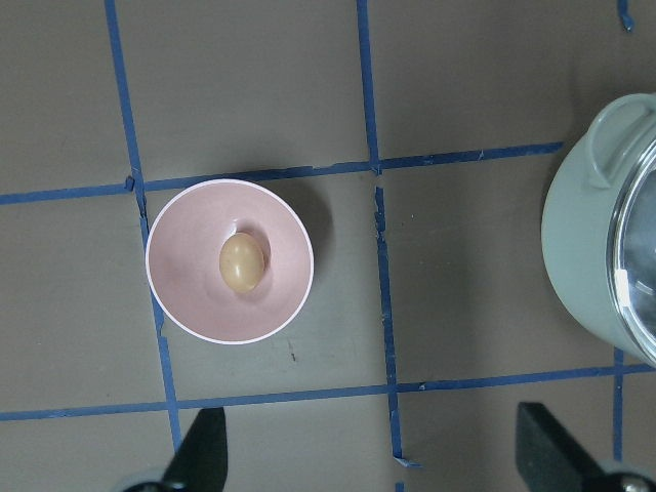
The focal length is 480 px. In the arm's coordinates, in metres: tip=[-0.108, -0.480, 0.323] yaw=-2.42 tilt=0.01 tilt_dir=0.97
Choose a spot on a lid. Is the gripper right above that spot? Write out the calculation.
Lid: pixel (639, 256)
Spot straight below the gripper: (349, 266)
Gap right in the picture: about 0.266 m
Gap up in the picture: about 0.012 m
Picture right, in the arm's axes = (cos(yaw), sin(yaw)) = (cos(-2.42), sin(-2.42)) = (-0.751, -0.661)
Picture up, in the arm's axes = (-sin(yaw), cos(yaw)) = (0.661, -0.751)
Move = gap right * picture right + gap up * picture up = 0.266 * (-0.751, -0.661) + 0.012 * (0.661, -0.751) = (-0.192, -0.185) m
Target = tip + move = (-0.108, -0.480) + (-0.192, -0.185) = (-0.300, -0.665) m
Length of the move = sqrt((-0.192)^2 + (-0.185)^2) = 0.267 m
Lined up (within 0.02 m)? 0.267 >= 0.02, so no
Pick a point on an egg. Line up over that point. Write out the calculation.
Egg: pixel (242, 256)
Spot straight below the gripper: (349, 266)
Gap right in the picture: about -0.102 m
Gap up in the picture: about 0.017 m
Picture right, in the arm's axes = (cos(yaw), sin(yaw)) = (cos(-2.42), sin(-2.42)) = (-0.751, -0.661)
Picture up, in the arm's axes = (-sin(yaw), cos(yaw)) = (0.661, -0.751)
Move = gap right * picture right + gap up * picture up = -0.102 * (-0.751, -0.661) + 0.017 * (0.661, -0.751) = (0.088, 0.055) m
Target = tip + move = (-0.108, -0.480) + (0.088, 0.055) = (-0.020, -0.425) m
Length of the move = sqrt(0.088^2 + 0.055^2) = 0.104 m
Lined up before the move (within 0.02 m)? 0.104 >= 0.02, so no
